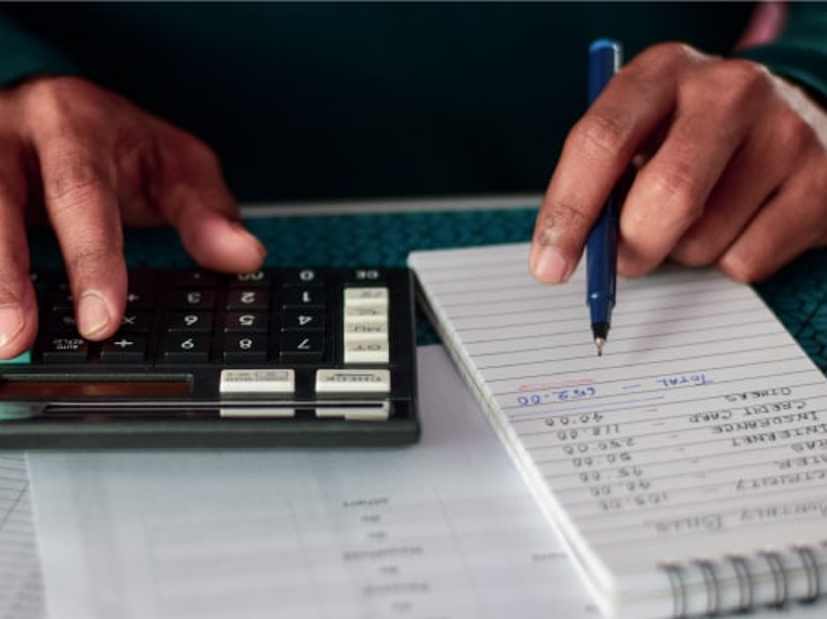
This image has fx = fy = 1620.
- nearer of the spiral binding wire seen at (807, 571) and the pen seen at (610, 211): The spiral binding wire
- sensor-to-calculator seen at (202, 368) distance: 0.563 m
- spatial distance the spiral notebook seen at (682, 442) to the calculator seen at (202, 368): 0.166 m
- distance between the pen seen at (610, 211) and the spiral binding wire seen at (807, 571): 0.174 m
